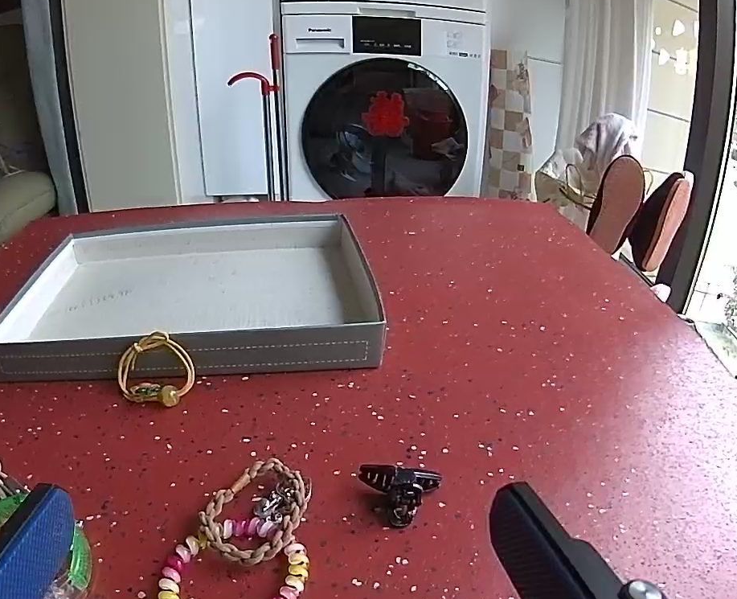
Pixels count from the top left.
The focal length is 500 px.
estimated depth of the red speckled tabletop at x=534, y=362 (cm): 35.5
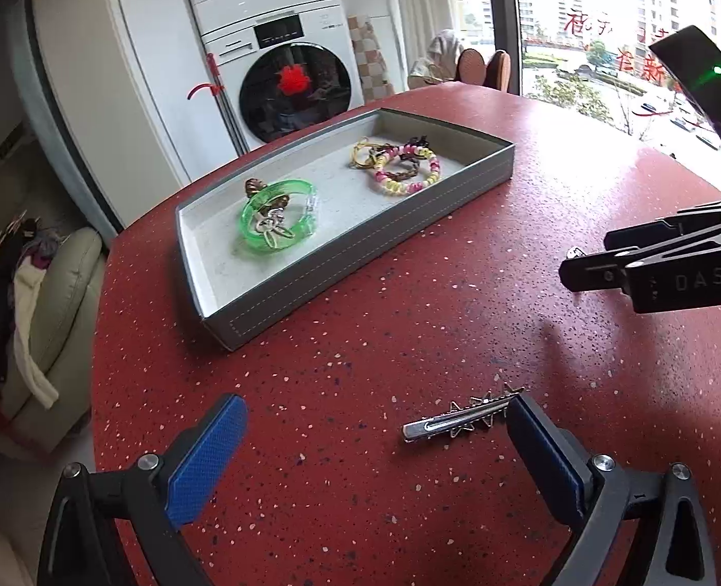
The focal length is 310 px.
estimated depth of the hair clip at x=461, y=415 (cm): 13.1
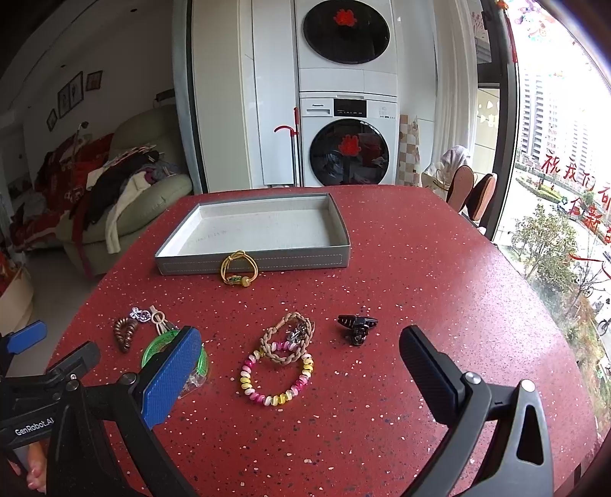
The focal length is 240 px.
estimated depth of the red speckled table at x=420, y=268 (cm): 31.6
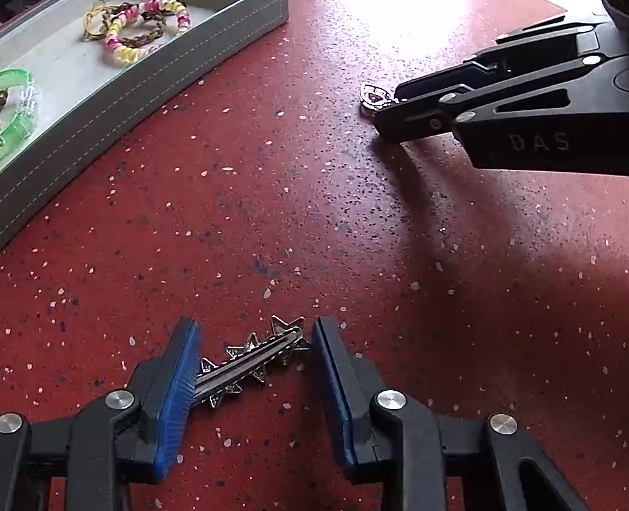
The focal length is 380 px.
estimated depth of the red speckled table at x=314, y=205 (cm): 16.0
